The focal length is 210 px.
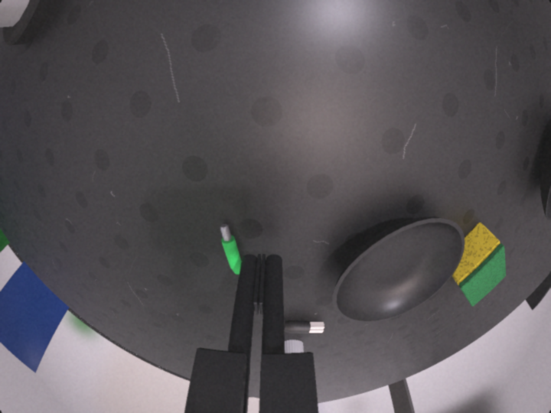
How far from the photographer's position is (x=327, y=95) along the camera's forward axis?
9.6 cm

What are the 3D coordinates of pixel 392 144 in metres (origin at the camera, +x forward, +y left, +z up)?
(0.108, -0.069, 0.036)

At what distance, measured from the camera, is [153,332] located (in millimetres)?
236

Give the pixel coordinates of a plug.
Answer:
(230, 248)

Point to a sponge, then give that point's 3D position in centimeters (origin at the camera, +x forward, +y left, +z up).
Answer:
(480, 264), at (11.9, -17.8, -5.0)

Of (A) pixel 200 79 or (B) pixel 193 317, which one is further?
(B) pixel 193 317

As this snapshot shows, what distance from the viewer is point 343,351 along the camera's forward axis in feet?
0.840

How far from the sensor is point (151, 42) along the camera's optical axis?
7.7cm

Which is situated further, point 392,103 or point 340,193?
point 340,193

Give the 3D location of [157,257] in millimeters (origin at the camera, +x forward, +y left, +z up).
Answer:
(154, 98, -42)

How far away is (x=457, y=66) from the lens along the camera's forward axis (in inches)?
3.07

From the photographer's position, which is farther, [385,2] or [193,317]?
[193,317]

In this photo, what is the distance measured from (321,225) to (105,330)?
0.442 metres

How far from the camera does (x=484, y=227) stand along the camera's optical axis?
5.10 inches

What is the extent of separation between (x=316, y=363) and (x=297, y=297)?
21.3cm

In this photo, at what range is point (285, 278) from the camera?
0.533 feet

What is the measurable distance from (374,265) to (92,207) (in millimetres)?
234

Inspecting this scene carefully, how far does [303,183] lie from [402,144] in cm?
6.6

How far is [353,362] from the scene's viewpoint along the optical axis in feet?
0.959
